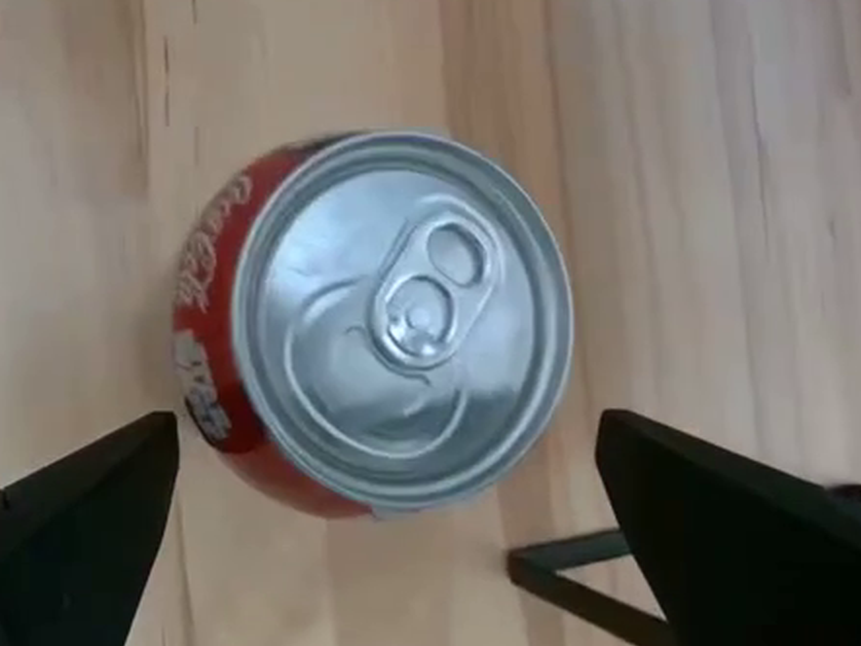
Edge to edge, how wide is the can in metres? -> 0.062 m
